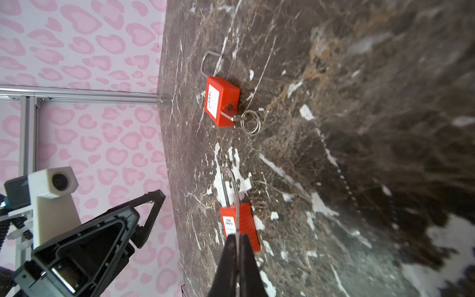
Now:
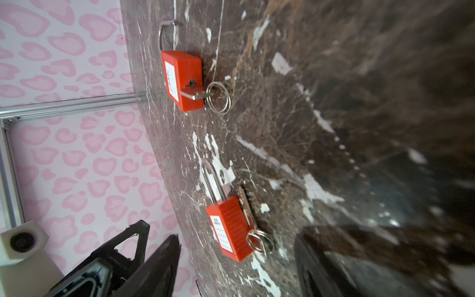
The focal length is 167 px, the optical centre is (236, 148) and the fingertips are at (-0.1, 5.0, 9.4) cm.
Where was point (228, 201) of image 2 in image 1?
[241, 206]
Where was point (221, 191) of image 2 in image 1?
[236, 197]
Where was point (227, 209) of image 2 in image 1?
[240, 212]
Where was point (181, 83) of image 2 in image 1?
[221, 105]
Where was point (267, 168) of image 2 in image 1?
[282, 183]
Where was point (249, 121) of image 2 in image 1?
[273, 145]
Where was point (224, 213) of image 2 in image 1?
[238, 215]
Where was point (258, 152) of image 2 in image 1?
[276, 170]
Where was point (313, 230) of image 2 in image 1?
[313, 236]
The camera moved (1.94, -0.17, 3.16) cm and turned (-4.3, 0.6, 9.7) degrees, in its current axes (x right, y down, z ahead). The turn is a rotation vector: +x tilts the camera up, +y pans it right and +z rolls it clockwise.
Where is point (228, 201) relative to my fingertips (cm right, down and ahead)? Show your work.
Match in image 1: (241, 206)
Lens distortion: small
With the camera's turn undone = (241, 206) rotated by (4.3, -0.6, -9.7) degrees = (248, 191)
Shift in x = 248 - 228 = 20 px
Pixels from centre = 248 - 236 = 12 px
Depth = (focal length * move right - pixels from centre * move ahead) / shift = (167 * 1.94 - 12 * 3.16) / 20 = (323.98 - 37.92) / 20 = 286.06 / 20 = 14.3 cm
Right of the camera ~ -0.7 cm
Down from the camera ~ 4.2 cm
From the fingertips = (right, down, depth) - fingertips = (-0.7, 4.2, 14.3) - (-0.1, 5.0, 9.4) = (-0.6, -0.8, 4.9) cm
If I closed now, would that point be between the fingertips? no
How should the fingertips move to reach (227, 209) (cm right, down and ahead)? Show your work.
Match in image 1: (240, 212)
Lens distortion: small
With the camera's turn undone = (240, 212) rotated by (4.3, -0.6, -9.7) degrees = (248, 197)
Shift in x = 248 - 227 = 21 px
Pixels from centre = 248 - 236 = 12 px
Depth = (focal length * move right - pixels from centre * move ahead) / shift = (167 * 1.94 - 12 * 3.16) / 21 = (323.98 - 37.92) / 21 = 286.06 / 21 = 13.6 cm
Right of the camera ~ -0.7 cm
Down from the camera ~ 4.6 cm
From the fingertips = (right, down, depth) - fingertips = (-0.7, 4.6, 13.6) - (-0.1, 5.0, 9.4) = (-0.6, -0.4, 4.2) cm
If I closed now, would that point be between the fingertips? no
